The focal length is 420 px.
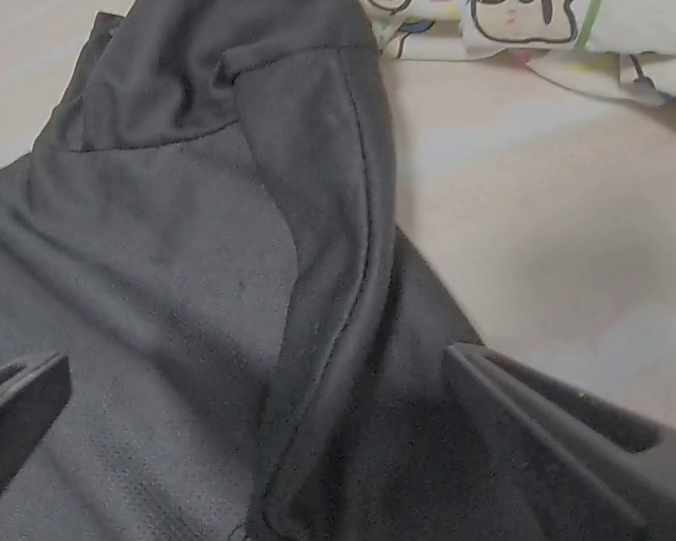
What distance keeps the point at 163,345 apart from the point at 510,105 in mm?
138

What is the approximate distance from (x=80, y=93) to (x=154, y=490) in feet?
0.567

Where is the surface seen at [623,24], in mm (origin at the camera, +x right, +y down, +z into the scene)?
(88, -64, 102)

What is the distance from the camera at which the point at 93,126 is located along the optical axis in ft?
0.504

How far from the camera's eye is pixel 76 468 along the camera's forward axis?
0.390 feet

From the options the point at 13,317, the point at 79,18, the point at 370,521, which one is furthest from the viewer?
the point at 79,18

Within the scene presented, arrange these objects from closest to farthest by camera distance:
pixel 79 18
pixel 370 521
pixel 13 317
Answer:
pixel 370 521, pixel 13 317, pixel 79 18

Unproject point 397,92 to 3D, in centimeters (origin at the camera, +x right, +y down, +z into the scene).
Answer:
(2.3, -6.2, 14.5)

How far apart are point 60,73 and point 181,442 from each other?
21.4 centimetres

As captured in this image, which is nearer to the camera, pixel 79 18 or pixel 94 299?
pixel 94 299

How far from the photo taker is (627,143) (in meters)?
0.126

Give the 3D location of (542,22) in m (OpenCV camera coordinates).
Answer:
(0.067, -0.070, 0.111)

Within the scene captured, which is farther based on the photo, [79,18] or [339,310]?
[79,18]

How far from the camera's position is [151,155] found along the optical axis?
0.486 feet

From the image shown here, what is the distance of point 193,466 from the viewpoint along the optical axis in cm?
11.6

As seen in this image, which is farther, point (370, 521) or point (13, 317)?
point (13, 317)

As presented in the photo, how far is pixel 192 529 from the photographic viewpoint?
11.1 centimetres

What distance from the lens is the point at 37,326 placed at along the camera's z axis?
0.130 metres

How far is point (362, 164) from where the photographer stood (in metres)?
0.114

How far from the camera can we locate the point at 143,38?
141 millimetres

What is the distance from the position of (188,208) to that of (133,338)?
4.8 centimetres

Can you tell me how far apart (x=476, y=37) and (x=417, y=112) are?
0.032m
